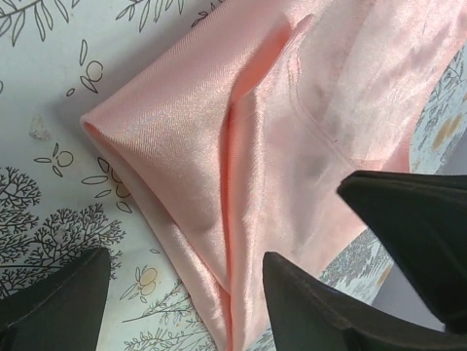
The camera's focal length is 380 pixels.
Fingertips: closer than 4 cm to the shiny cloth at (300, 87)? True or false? false
